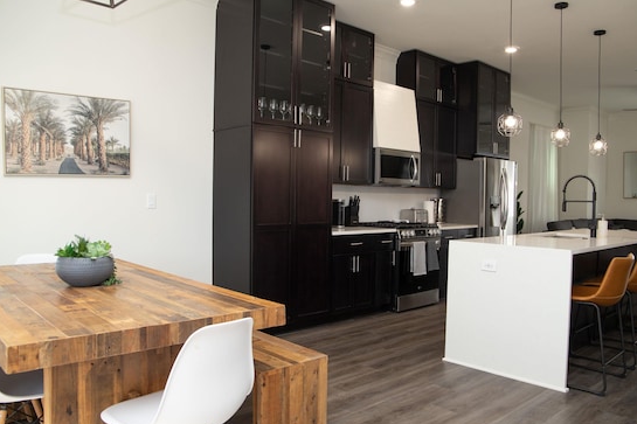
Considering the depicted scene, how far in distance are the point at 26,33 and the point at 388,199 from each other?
13.1 feet

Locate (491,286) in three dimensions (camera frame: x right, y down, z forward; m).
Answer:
(1.21, 0.52, 3.51)

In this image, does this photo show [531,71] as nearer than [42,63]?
No

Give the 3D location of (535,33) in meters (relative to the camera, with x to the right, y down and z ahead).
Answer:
(2.32, -1.91, 5.32)

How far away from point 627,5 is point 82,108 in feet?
15.5

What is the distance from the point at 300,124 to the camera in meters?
4.48

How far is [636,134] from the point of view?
950 cm

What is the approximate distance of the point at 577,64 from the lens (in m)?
6.52

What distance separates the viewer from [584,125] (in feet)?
30.6

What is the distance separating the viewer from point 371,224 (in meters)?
5.64

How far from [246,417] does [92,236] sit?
1.94 metres

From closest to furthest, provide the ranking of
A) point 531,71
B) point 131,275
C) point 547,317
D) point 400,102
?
point 131,275 < point 547,317 < point 400,102 < point 531,71

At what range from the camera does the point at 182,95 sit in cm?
433

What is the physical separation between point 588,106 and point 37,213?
919 centimetres

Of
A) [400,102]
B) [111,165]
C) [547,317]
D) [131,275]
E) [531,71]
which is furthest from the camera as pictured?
[531,71]

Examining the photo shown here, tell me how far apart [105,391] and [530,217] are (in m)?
8.10

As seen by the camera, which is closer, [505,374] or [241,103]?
[505,374]

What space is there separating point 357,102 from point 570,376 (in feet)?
10.5

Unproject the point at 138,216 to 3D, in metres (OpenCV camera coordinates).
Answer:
(-1.43, 0.04, 4.09)

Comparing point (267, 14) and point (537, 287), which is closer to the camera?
point (537, 287)

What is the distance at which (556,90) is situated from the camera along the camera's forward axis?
8000 millimetres

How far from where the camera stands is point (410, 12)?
481 cm

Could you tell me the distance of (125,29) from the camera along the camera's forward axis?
3994 millimetres
